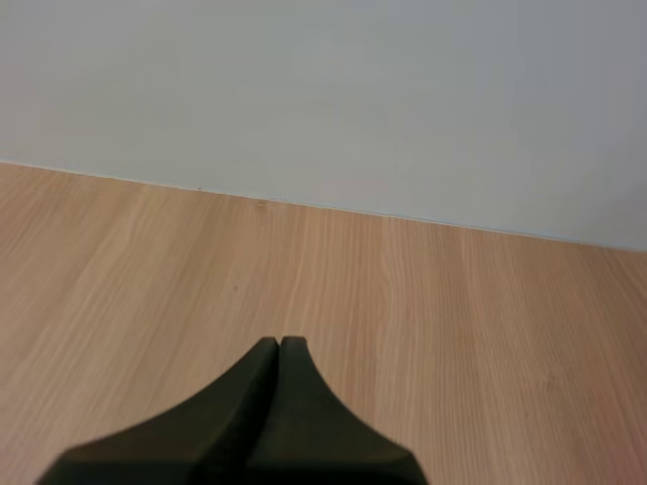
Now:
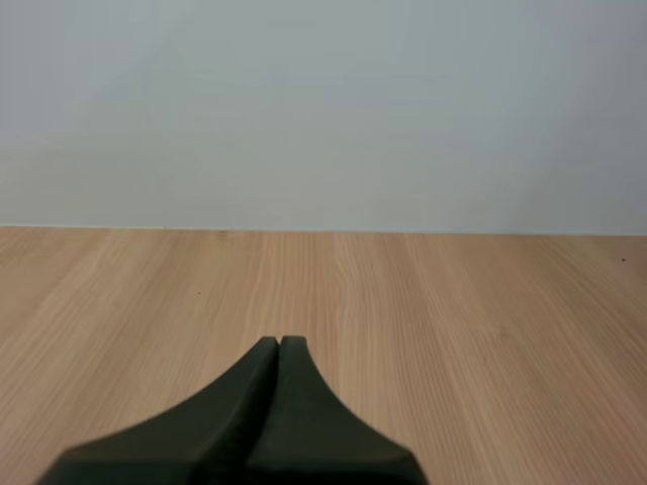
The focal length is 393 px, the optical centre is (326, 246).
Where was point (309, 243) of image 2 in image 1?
[355, 229]
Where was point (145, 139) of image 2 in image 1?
[180, 98]
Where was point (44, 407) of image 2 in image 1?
[86, 418]
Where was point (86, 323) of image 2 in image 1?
[121, 316]
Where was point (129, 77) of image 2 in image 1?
[163, 24]
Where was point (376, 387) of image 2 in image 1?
[411, 437]
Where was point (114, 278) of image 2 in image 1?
[148, 256]
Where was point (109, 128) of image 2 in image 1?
[140, 82]
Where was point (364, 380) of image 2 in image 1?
[399, 426]
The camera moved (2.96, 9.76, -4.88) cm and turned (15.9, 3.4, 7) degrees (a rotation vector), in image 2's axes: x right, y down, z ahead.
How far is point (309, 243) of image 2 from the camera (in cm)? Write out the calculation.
Match in image 1: (355, 229)
Lens distortion: small
Corrected for the turn = (355, 229) rotated by (-15.9, -3.4, -7) degrees = (336, 337)
Shift in y = 337 − 243 = 94 px
Pixels from centre = 337 − 246 = 91 px
Depth = (focal length × move down − pixels from centre × move ahead) ÷ shift = (393 × 9.76 − 91 × (-4.88)) ÷ 94 = (3835.68 − (-444.08)) ÷ 94 = 4279.76 ÷ 94 = 45.5 cm
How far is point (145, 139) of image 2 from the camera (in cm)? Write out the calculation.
Match in image 1: (180, 98)
Lens distortion: small
Corrected for the turn = (180, 98) rotated by (-15.9, -3.4, -7) degrees = (152, 230)
Shift in y = 230 − 139 = 91 px
Pixels from centre = 230 − 246 = -16 px
Depth = (focal length × move down − pixels from centre × move ahead) ÷ shift = (393 × 9.76 − (-16) × (-4.88)) ÷ 91 = (3835.68 − 78.08) ÷ 91 = 3757.6 ÷ 91 = 41.3 cm
